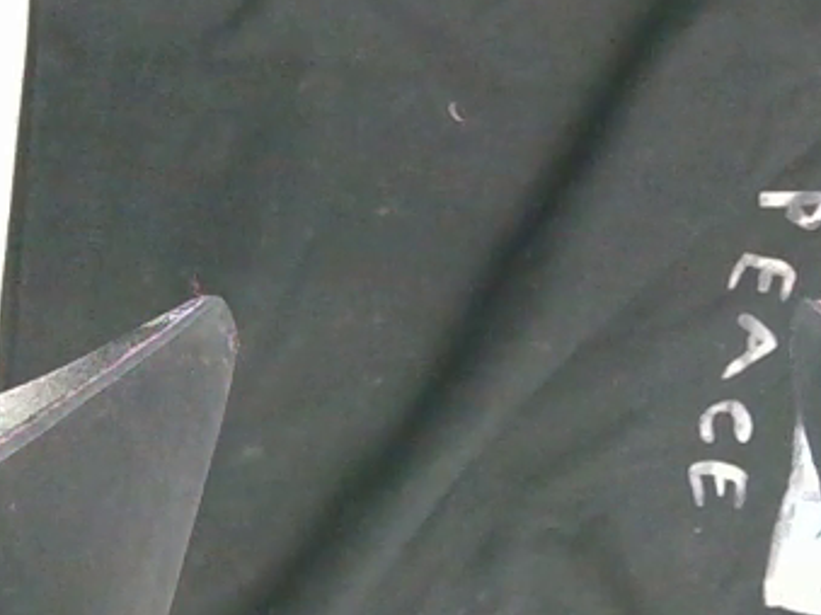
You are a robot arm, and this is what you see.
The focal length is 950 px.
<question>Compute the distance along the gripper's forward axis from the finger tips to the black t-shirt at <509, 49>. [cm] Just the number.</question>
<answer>16.1</answer>
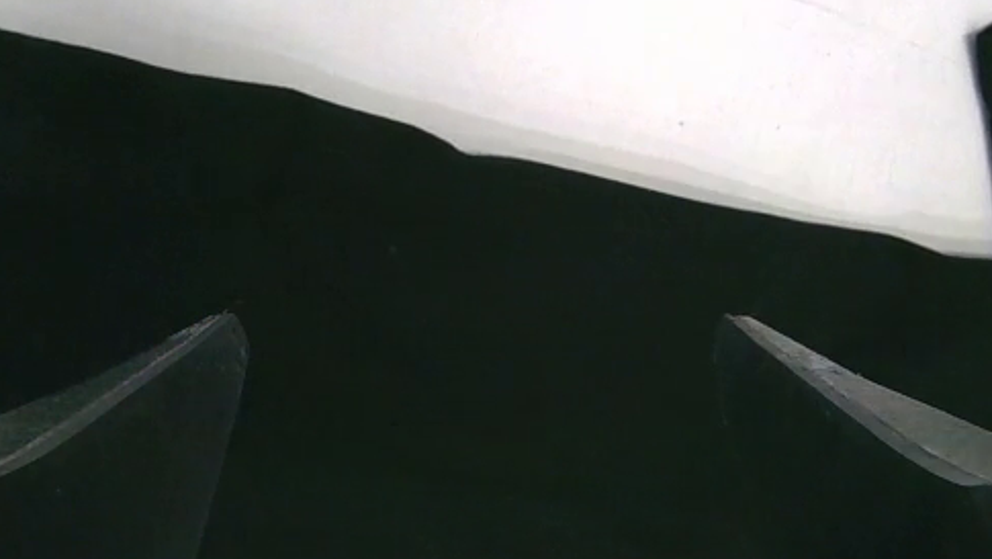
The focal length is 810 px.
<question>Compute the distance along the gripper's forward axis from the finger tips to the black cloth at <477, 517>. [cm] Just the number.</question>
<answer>0.9</answer>
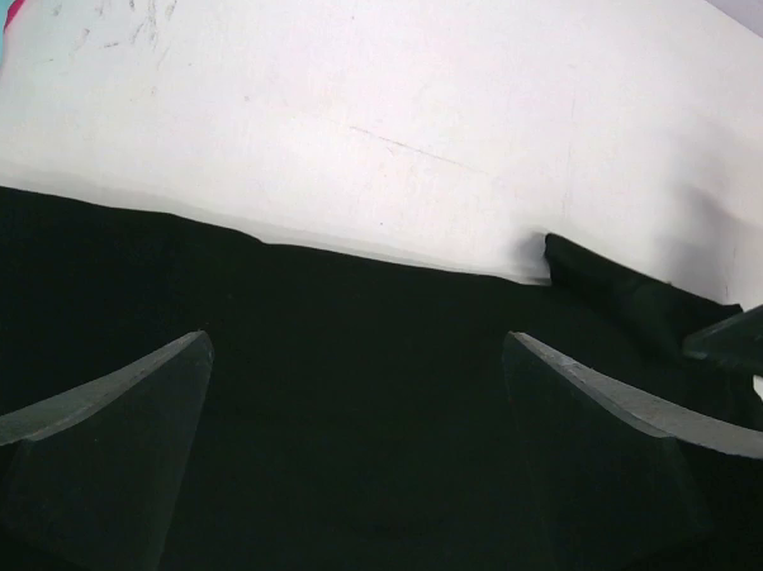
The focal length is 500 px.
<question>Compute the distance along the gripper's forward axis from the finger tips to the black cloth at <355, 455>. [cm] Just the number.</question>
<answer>2.9</answer>
